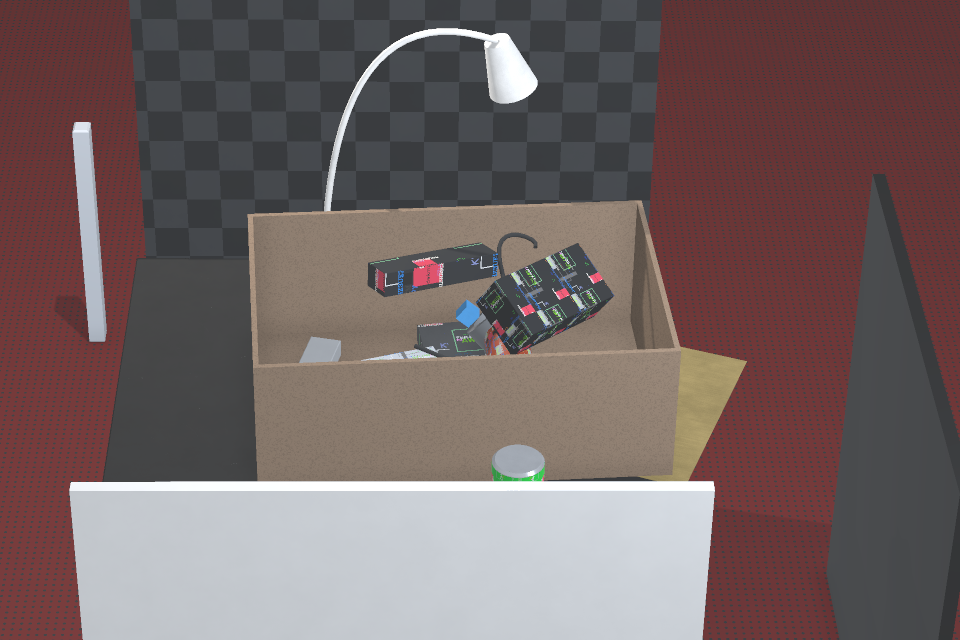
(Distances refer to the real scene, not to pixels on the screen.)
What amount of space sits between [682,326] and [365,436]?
1698 mm

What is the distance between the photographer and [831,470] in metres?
5.00

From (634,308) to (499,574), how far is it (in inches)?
25.64

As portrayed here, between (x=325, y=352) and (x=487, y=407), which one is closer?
(x=487, y=407)

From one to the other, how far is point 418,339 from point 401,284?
219mm

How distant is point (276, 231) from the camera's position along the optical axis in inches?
159.24

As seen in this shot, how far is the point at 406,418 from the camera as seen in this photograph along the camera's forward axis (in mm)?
3777

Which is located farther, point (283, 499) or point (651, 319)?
point (651, 319)

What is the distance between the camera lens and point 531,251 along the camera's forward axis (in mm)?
4107

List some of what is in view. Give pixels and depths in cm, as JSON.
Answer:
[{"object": "block", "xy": [467, 313], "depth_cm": 406.1}]

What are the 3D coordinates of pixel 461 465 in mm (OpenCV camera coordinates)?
(-27, 209, 3834)

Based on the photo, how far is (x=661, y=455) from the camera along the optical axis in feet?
12.65

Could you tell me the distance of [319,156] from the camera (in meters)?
4.48

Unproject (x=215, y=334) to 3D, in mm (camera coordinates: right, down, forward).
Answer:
(-411, 23, 4154)

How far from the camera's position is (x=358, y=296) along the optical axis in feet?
13.54

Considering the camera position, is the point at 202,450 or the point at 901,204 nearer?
the point at 202,450

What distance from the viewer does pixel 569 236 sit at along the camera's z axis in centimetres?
409.8

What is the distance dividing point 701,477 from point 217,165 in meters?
1.13
